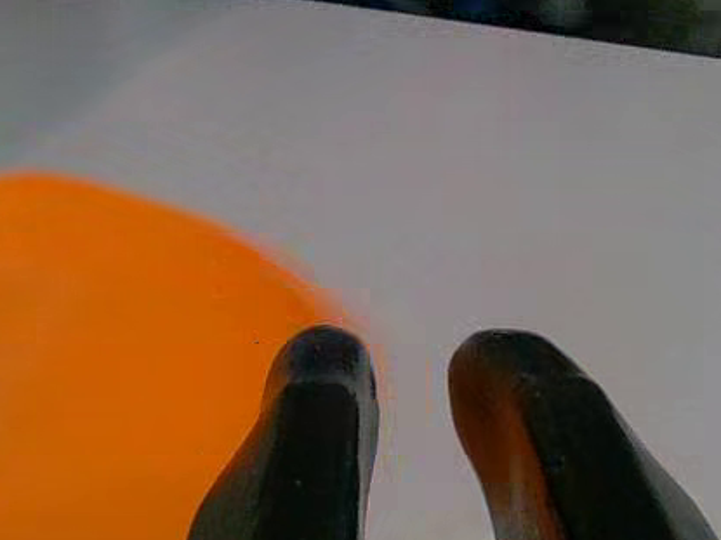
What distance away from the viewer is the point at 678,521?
0.06 metres

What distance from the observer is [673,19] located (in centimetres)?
89.7

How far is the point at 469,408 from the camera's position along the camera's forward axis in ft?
0.31

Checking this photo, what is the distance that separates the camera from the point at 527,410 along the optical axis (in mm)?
74

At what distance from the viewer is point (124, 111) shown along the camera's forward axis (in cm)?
43.7

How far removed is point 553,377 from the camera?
0.263ft

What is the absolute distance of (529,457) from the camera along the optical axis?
69 mm

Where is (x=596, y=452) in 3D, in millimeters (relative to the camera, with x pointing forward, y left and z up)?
(67, -23, -18)

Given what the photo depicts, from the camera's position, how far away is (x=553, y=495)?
0.06 m

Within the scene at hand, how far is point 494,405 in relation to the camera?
8.3 cm

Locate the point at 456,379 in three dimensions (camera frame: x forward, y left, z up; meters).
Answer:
(0.099, -0.014, -0.016)

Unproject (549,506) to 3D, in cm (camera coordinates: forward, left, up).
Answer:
(6.3, -1.7, -2.2)
